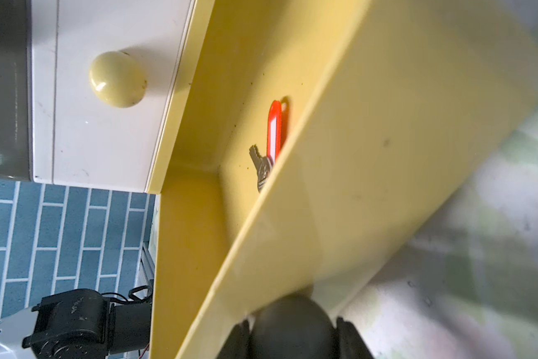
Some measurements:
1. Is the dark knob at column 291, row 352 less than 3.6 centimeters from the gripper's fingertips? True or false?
True.
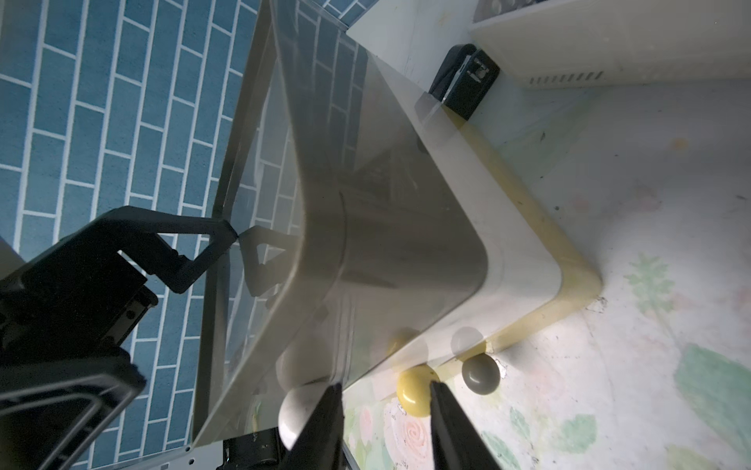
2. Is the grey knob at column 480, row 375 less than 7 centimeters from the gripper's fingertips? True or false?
False.
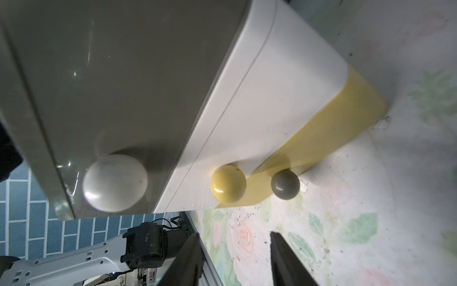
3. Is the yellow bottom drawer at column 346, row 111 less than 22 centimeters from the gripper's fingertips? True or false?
True.
